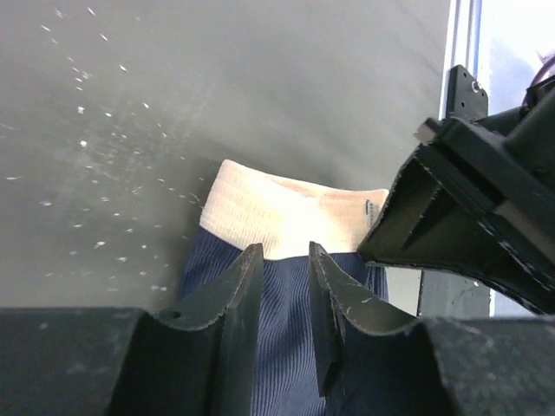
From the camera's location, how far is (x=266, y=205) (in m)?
0.18

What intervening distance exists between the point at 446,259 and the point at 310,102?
0.14 meters

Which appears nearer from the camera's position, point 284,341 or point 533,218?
point 533,218

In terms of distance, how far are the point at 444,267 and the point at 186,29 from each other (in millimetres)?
188

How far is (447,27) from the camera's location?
0.39 m

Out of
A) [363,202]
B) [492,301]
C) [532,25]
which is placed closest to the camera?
[363,202]

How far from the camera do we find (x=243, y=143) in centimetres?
20.4

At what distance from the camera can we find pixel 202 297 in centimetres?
8.8

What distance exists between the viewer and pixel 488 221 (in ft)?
0.43

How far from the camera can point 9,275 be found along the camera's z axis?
5.19 inches

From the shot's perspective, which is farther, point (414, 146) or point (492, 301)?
point (492, 301)

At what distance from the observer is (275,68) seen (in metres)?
0.23

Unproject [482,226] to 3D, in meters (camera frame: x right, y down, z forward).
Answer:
(0.082, 0.007, 0.137)

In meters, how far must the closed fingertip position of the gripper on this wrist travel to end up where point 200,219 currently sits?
0.05

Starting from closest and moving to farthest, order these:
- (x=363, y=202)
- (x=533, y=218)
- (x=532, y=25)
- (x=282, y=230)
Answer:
(x=533, y=218), (x=282, y=230), (x=363, y=202), (x=532, y=25)

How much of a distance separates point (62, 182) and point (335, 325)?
0.14m

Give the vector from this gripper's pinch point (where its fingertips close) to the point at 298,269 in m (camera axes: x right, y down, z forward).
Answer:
(0.009, 0.017, 0.056)

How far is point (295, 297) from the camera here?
201 mm

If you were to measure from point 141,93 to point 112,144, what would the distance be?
32mm

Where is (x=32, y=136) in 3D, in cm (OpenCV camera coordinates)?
(-10.5, -3.0, 14.1)

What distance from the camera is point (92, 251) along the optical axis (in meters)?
0.15

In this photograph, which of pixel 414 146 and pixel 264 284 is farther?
pixel 414 146

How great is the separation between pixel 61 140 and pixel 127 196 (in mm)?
36

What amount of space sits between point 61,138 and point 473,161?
0.570 feet

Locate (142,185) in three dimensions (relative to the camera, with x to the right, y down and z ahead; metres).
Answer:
(-0.068, -0.012, 0.166)

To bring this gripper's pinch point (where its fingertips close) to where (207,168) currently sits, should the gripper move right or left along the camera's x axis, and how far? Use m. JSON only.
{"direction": "left", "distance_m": 0.042}

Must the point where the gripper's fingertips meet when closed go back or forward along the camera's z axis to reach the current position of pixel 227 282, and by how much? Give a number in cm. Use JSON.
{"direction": "back", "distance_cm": 5.0}
